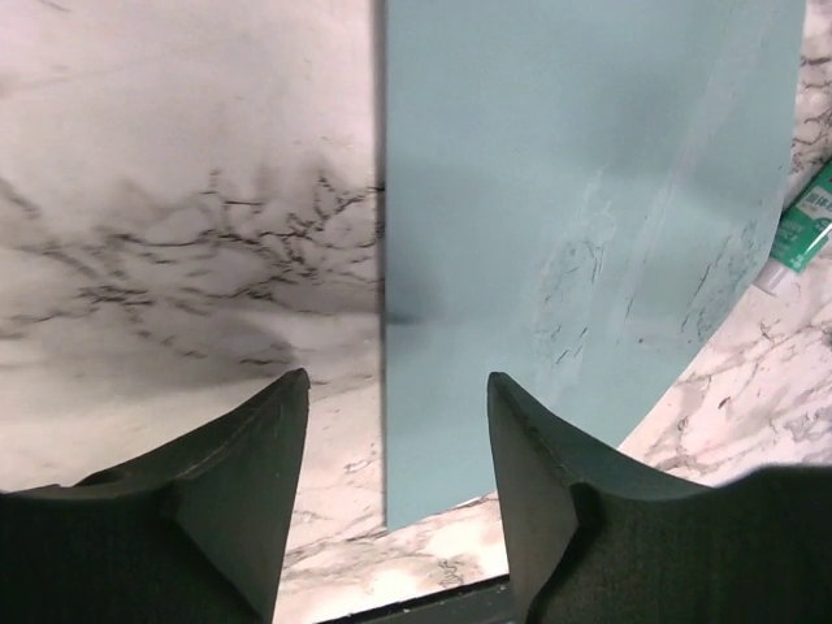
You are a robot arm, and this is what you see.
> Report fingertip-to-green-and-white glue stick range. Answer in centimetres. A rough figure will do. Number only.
19
